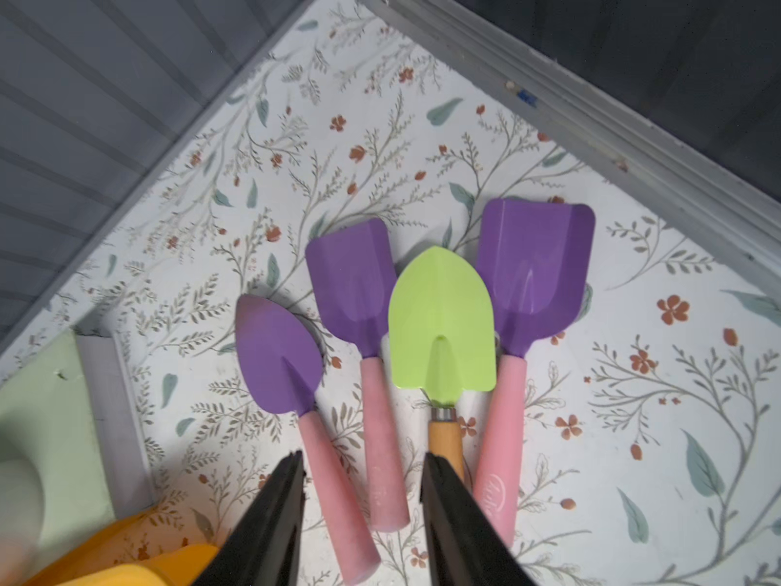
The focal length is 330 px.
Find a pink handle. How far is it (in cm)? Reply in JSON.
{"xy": [353, 546], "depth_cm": 20.9}
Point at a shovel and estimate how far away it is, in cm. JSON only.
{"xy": [535, 239], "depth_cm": 22.7}
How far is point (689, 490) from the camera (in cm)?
18.6
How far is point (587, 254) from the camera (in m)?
0.208
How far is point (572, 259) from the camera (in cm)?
21.6
